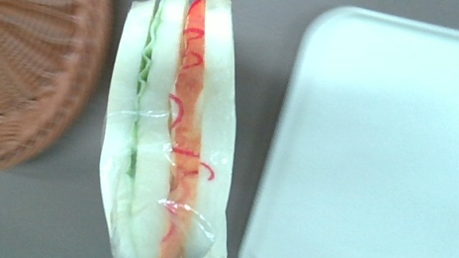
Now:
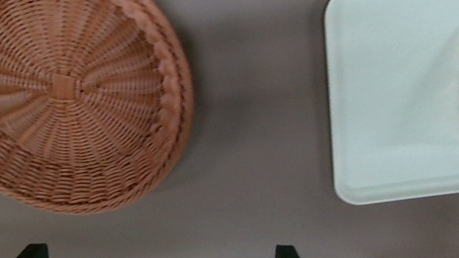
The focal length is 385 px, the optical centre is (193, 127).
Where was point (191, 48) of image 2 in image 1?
hidden
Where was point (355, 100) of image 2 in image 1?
[305, 155]
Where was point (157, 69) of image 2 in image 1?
[72, 17]
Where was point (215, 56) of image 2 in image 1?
hidden
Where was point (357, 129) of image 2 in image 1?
[294, 191]
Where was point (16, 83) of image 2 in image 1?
out of view
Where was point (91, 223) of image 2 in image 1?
out of view
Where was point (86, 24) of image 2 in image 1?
out of view
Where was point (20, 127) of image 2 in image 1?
out of view
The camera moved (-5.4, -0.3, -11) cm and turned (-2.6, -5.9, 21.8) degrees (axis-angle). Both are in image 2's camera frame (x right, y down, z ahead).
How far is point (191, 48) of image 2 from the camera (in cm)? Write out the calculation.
Same point in image 1: hidden, so can't triangulate
Depth ~ 42.2 cm
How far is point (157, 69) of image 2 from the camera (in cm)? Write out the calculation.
Same point in image 1: (72, 17)
Lens distortion: small
Corrected for the turn = (72, 17) rotated by (2.6, 5.9, -21.8) degrees = (78, 47)
Parallax in x = 78 - 157 = -79 px
Pixels from centre = 78 - 193 = -115 px
Depth = (focal length * move right - pixels from centre * move ahead) / parallax = (385 * (-5.4) - (-115) * (-11)) / (-79) = (-2079 - 1265) / (-79) = -3344 / (-79) = 42.3 cm
